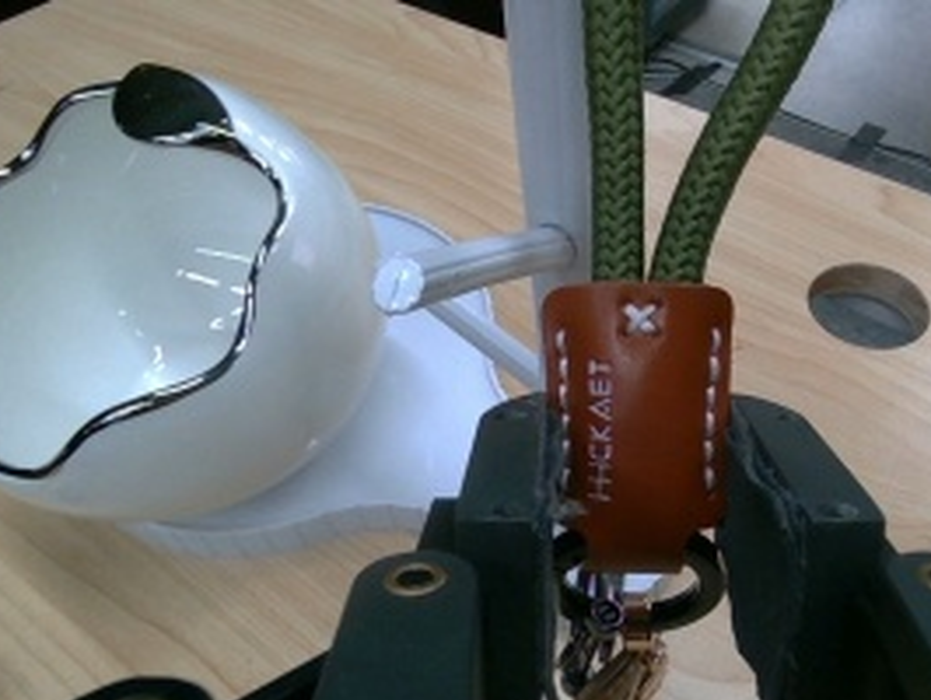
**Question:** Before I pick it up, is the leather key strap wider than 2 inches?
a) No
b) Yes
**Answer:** a

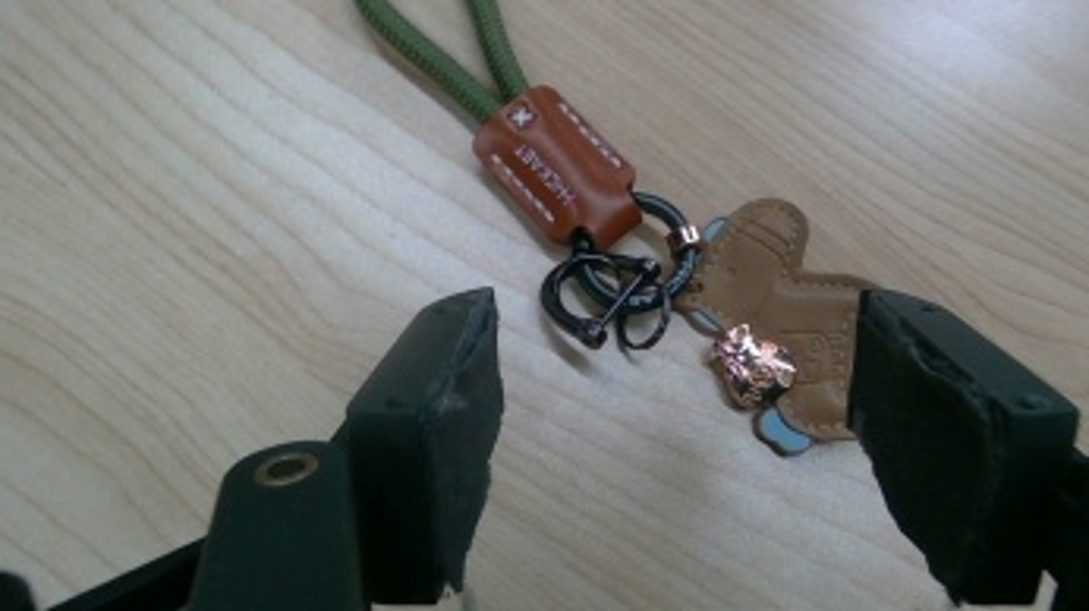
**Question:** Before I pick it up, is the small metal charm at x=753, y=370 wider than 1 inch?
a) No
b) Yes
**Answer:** a

